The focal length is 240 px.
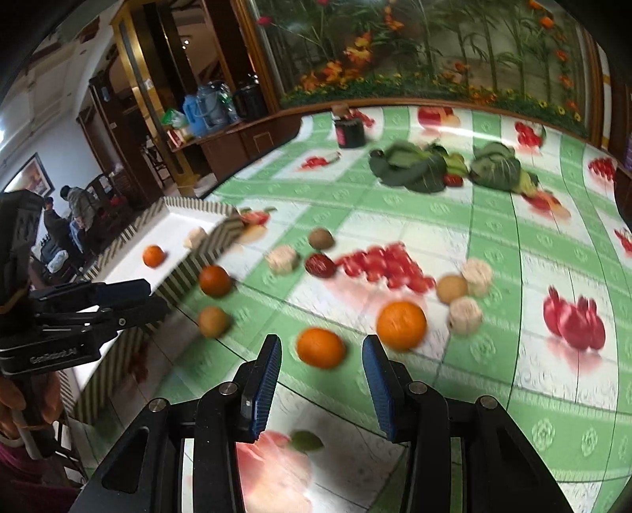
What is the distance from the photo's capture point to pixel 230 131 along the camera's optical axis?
1.205 meters

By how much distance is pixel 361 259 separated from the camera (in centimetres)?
22.0

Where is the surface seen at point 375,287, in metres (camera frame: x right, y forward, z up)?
(0.047, 0.196, -0.005)

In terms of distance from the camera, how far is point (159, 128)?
1.469m

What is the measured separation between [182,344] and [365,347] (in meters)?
0.175

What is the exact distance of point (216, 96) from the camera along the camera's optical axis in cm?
114.5

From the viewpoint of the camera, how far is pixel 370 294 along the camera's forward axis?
19.2 cm

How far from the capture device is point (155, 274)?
28.0 cm

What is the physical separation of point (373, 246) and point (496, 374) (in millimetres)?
157

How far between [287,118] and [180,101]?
44.70 inches

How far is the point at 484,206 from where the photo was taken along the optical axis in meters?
0.232

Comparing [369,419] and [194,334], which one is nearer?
[369,419]

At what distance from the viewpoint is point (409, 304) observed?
14.6 centimetres

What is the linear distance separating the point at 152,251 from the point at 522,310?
0.417 m

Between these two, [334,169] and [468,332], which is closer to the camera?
[468,332]

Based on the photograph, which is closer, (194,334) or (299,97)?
(194,334)

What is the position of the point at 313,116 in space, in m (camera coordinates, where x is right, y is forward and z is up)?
(-0.011, 0.524, 0.422)

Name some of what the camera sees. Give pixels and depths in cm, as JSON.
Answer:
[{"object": "orange", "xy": [320, 348], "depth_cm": 14.5}]
